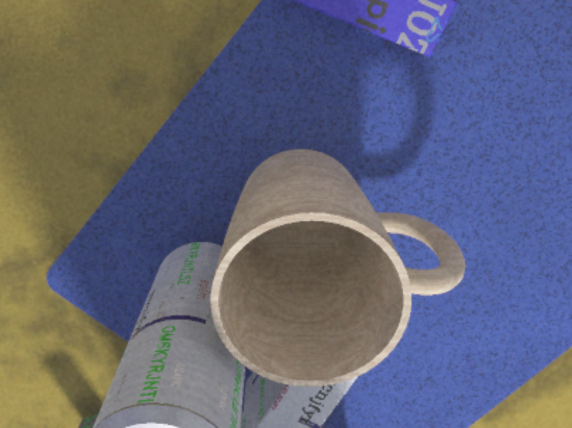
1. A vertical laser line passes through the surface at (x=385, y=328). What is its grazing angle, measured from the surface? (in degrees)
~1 degree
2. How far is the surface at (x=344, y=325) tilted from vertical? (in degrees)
~2 degrees
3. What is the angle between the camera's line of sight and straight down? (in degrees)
~23 degrees
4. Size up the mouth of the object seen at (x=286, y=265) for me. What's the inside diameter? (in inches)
~3 inches
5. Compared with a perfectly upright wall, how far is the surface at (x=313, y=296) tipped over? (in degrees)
~4 degrees
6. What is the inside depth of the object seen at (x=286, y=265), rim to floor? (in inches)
~4 inches
